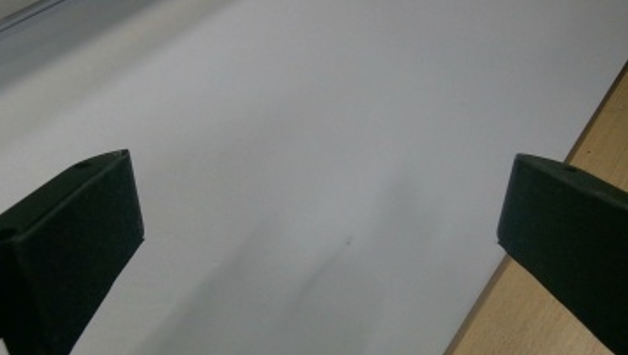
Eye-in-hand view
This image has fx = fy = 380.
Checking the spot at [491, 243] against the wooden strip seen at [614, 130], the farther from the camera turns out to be the wooden strip seen at [614, 130].
